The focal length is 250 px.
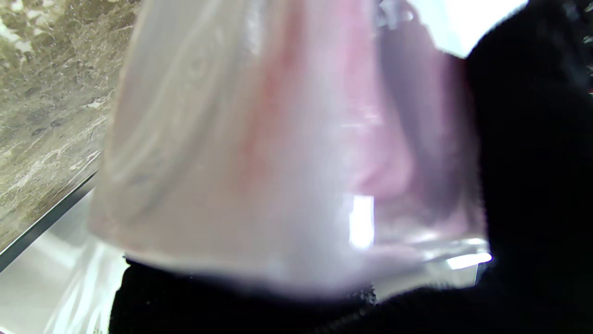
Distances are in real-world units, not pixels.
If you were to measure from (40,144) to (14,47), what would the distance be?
133mm

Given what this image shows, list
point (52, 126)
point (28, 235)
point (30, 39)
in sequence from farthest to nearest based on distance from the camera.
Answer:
point (28, 235)
point (52, 126)
point (30, 39)

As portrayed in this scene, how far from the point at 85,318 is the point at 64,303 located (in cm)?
4.3

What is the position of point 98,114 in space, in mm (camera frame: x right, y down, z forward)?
(-222, -60, 296)

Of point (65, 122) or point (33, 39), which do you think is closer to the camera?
point (33, 39)

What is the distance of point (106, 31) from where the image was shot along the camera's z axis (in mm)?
204

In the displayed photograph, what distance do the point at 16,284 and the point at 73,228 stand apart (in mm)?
112

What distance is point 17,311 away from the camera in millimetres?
401

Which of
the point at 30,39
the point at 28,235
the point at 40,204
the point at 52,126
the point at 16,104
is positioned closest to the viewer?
the point at 30,39

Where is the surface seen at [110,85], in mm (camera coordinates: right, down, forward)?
(-188, -85, 266)

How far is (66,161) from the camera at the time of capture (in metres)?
0.318

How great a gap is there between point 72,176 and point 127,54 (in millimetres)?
237

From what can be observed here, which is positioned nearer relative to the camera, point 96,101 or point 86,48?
point 86,48

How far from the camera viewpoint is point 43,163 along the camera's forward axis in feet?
0.912

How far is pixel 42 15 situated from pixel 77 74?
0.074 meters

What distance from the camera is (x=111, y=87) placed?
272mm

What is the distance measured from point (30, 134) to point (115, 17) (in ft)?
0.434

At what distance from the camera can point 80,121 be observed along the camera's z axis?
0.907ft

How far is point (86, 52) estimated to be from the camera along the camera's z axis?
20.3 centimetres

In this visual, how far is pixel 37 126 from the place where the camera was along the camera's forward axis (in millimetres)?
223

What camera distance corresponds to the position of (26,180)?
27.4 centimetres

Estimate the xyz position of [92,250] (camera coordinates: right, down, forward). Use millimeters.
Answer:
(-363, 158, 467)

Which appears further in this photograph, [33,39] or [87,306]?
[87,306]
